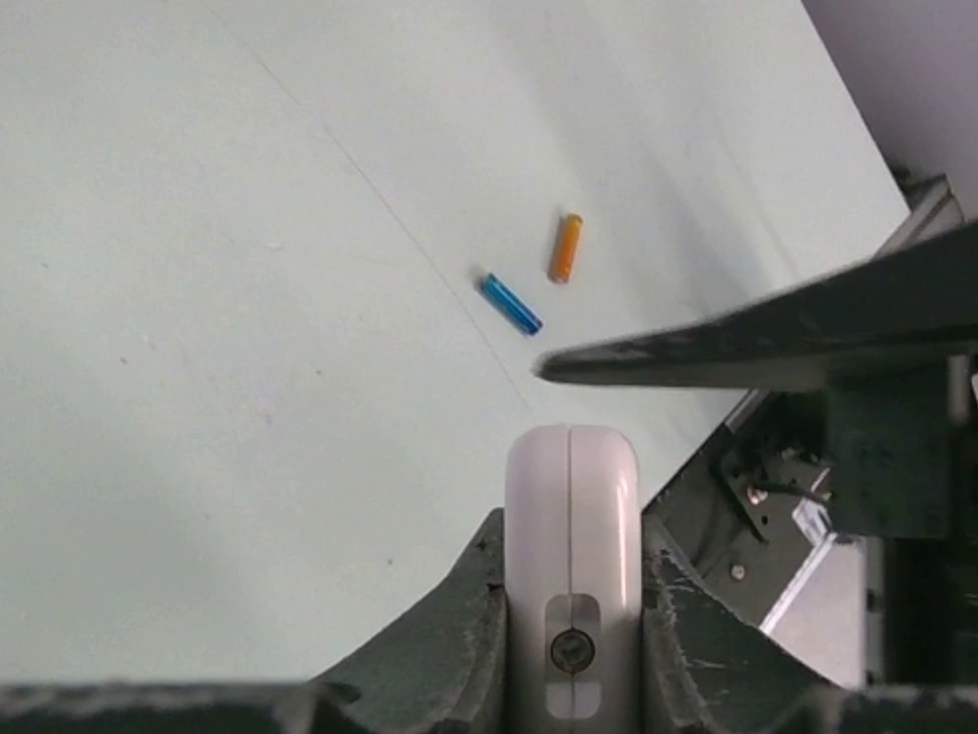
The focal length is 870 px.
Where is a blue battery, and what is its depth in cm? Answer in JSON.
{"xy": [500, 295], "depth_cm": 49.3}
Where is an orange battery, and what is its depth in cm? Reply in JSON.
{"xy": [570, 221], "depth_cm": 52.8}
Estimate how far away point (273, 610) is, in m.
0.40
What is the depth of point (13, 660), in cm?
34.3
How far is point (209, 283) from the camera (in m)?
0.41
